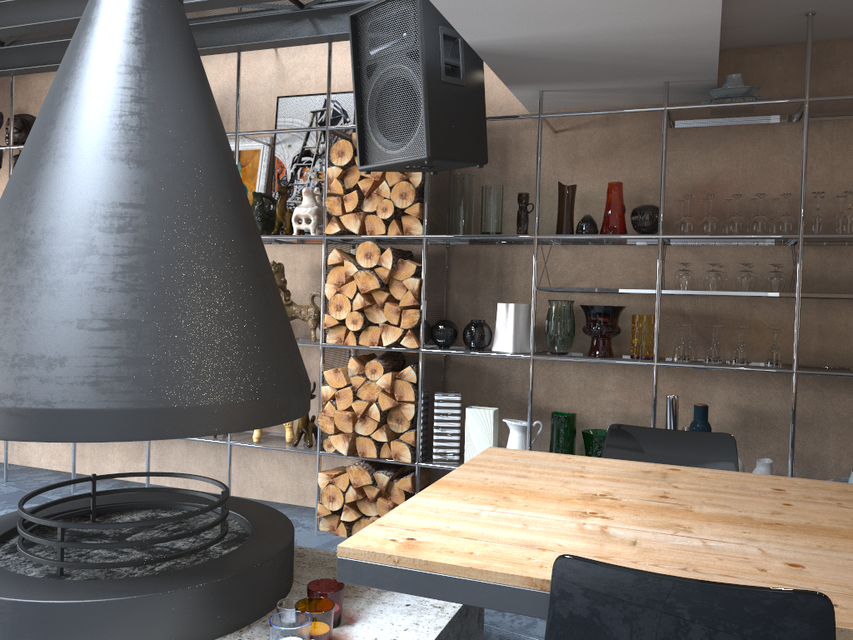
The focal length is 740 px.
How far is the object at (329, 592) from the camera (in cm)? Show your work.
Edge pixels: (333, 578), (333, 626)
Physical size ≈ 14.7 cm
Size in pixels = 626 − 578 = 48 px
Distance = focal length × physical size / size in pixels = 740 × 14.7 / 48 = 226.6 cm
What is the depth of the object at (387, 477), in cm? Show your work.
Edge pixels: (404, 466), (381, 490)
Physical size ≈ 17.9 cm
Size in pixels = √((404 − 381)² + (490 − 466)²) = 33 px
Distance = focal length × physical size / size in pixels = 740 × 17.9 / 33 = 401.4 cm
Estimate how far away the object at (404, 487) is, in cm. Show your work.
Edge pixels: (387, 497), (430, 468)
Physical size ≈ 27.2 cm
Size in pixels = √((430 − 387)² + (497 − 468)²) = 52 px
Distance = focal length × physical size / size in pixels = 740 × 27.2 / 52 = 387.1 cm
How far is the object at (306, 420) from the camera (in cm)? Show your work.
Edge pixels: (314, 382), (308, 447)
Physical size ≈ 36.3 cm
Size in pixels = √((314 − 308)² + (447 − 382)²) = 65 px
Distance = focal length × physical size / size in pixels = 740 × 36.3 / 65 = 413.3 cm
